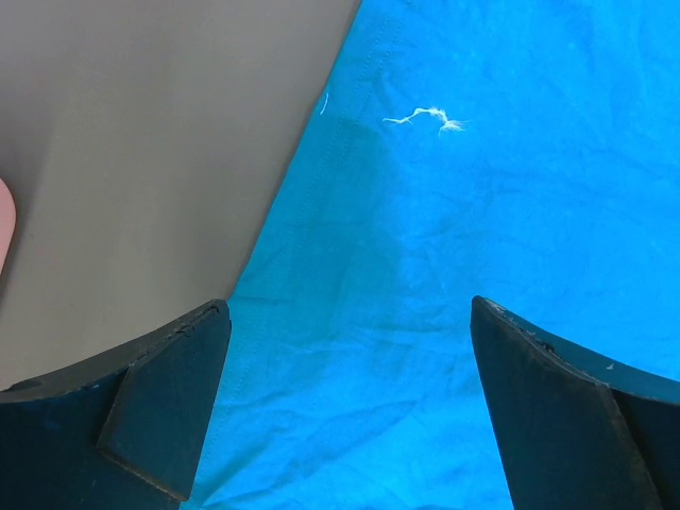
Seen from the camera, point [444, 129] lies at a depth of 19 cm.
The direct distance between point [592, 474] and point [425, 319] works out to 11 cm.
As for point [592, 474] and point [105, 240], the farther away is point [105, 240].
The distance from point [158, 180] to point [368, 174] is 10 cm.
The Euclidean distance from point [105, 240] to point [444, 129] measures 16 cm.
Point [425, 319] lies at roughly 19 cm from the camera.
From the viewpoint of this photo, point [615, 315] is 19 cm away.
The depth of point [368, 174] is 19 cm.
